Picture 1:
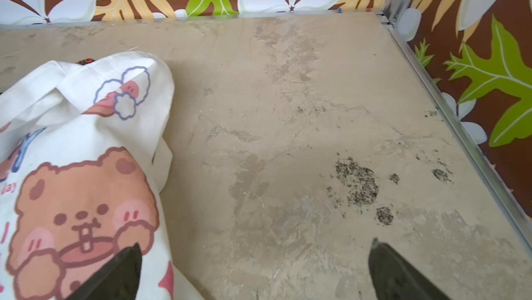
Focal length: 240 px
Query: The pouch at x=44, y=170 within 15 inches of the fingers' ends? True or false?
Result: True.
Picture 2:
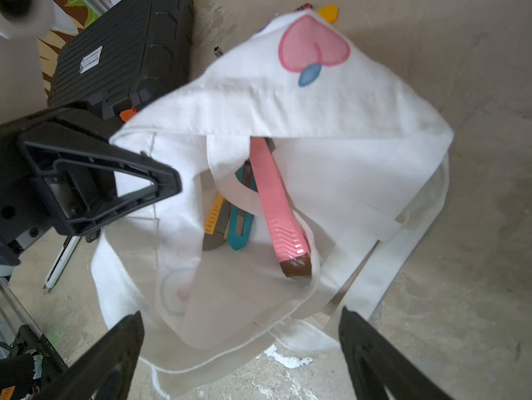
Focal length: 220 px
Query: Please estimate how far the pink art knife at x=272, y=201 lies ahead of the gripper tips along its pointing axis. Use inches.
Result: 6.1 inches.
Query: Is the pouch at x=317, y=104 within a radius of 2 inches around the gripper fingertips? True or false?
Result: False.
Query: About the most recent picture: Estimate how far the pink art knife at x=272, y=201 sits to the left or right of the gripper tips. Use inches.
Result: 1.4 inches to the right.
